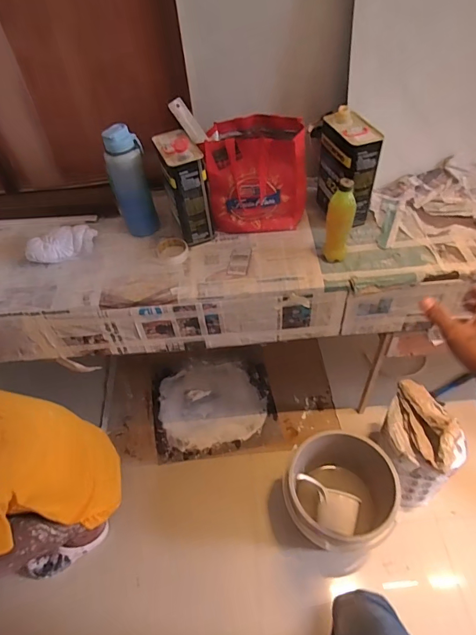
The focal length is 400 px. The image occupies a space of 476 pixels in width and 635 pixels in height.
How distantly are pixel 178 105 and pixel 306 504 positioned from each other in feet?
4.017

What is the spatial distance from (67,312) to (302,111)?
2.765ft

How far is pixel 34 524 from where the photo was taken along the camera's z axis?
1.137m

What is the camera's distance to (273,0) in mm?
943

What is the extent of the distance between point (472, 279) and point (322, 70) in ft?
2.197

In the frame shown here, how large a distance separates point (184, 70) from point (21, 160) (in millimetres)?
589

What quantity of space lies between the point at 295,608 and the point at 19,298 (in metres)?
1.188

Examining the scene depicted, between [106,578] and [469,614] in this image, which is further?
[106,578]

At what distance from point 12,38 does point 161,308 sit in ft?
2.554

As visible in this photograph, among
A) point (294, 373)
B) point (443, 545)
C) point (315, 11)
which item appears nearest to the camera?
point (315, 11)

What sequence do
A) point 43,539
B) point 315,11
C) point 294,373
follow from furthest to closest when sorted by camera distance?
1. point 294,373
2. point 43,539
3. point 315,11

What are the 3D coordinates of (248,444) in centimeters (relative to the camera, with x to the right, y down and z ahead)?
(4.1, 50.2, 156.5)

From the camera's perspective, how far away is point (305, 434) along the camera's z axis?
5.193ft

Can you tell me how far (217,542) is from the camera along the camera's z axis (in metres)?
1.365

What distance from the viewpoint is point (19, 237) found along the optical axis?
48.24 inches

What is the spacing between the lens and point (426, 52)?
1.142 meters

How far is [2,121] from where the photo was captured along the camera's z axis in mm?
1152

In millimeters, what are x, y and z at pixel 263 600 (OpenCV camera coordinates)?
(78, 867, 1214)

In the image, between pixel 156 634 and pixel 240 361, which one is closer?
pixel 156 634

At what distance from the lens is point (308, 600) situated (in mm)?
1185

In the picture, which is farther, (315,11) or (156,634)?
(156,634)

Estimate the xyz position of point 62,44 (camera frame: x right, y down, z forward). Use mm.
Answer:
(-442, -685, 999)

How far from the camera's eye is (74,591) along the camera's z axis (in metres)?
1.361
